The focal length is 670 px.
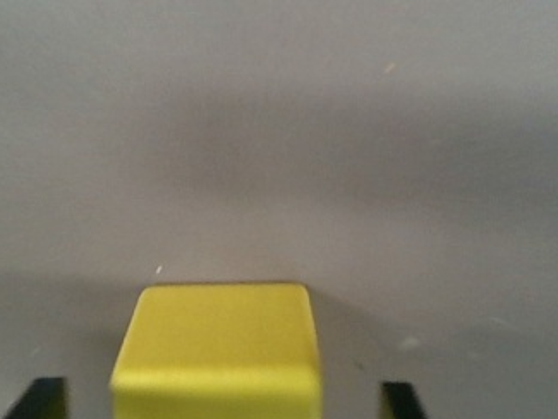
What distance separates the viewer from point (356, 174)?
197mm

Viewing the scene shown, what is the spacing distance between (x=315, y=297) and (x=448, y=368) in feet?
0.165

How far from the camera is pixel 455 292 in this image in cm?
21.0

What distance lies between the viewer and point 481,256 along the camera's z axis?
8.12 inches

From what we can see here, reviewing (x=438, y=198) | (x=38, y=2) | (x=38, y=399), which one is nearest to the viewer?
(x=38, y=399)

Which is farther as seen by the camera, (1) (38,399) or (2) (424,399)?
(2) (424,399)

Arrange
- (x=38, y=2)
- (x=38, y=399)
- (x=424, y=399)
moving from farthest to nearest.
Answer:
(x=424, y=399)
(x=38, y=2)
(x=38, y=399)

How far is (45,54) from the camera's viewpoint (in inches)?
7.23

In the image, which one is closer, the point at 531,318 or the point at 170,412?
the point at 170,412

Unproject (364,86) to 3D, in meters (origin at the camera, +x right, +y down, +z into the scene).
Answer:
(0.025, -0.035, 0.189)

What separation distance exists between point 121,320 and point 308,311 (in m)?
0.061

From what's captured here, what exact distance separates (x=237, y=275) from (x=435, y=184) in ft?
0.216

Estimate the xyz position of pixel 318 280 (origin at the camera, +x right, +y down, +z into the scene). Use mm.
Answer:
(12, 22, 207)

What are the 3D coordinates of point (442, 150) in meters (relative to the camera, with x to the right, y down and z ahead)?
(0.048, -0.018, 0.196)

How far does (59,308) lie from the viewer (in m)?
0.208

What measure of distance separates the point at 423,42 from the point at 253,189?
2.55 inches

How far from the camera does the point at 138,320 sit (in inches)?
7.26

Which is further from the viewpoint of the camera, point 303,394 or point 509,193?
point 509,193

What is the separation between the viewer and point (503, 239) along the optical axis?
205mm

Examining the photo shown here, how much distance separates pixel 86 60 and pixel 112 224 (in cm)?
4.9

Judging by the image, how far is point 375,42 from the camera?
0.185 metres

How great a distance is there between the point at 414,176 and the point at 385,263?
0.095 feet

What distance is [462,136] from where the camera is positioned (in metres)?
0.194
